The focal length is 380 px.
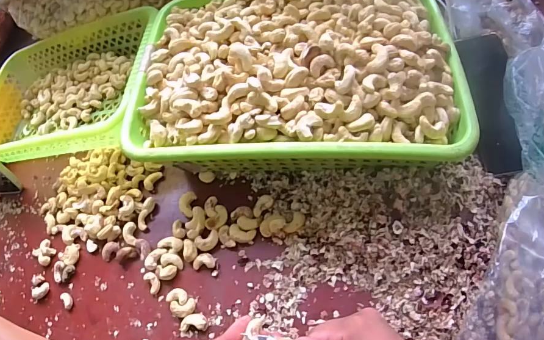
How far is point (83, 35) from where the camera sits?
1.793 feet

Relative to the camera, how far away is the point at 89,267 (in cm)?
40.1

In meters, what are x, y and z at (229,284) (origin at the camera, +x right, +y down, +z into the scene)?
(-0.042, 0.116, 0.367)

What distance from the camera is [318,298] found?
34.5cm

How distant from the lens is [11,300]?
40.2cm

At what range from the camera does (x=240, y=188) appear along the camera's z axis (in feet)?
1.38

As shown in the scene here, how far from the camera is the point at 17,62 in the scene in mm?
565

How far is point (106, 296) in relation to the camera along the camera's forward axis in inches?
14.97

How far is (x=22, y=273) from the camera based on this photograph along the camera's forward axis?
1.377ft

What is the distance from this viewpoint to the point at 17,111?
56.1 cm
